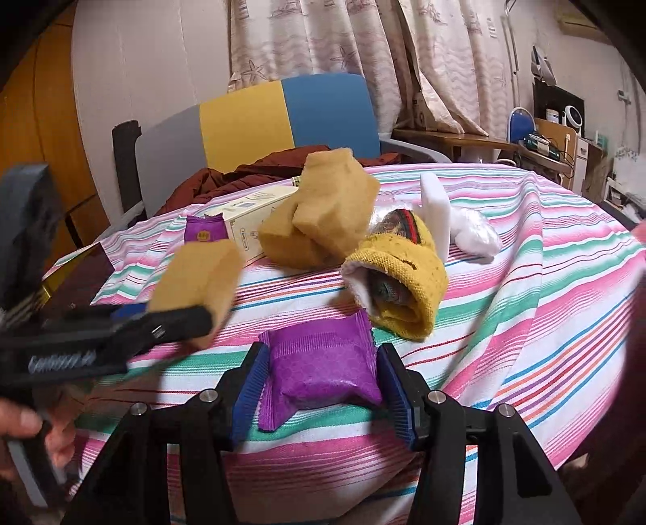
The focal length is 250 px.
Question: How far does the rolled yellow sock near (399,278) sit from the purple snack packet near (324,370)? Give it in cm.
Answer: approximately 6 cm

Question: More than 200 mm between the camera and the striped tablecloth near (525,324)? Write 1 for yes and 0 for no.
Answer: 0

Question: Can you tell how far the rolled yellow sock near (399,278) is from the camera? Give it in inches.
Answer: approximately 5 in

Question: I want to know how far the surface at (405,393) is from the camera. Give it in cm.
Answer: approximately 8 cm

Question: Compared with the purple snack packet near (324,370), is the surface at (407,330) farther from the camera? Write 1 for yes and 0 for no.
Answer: 1

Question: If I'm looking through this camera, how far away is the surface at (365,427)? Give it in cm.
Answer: approximately 10 cm

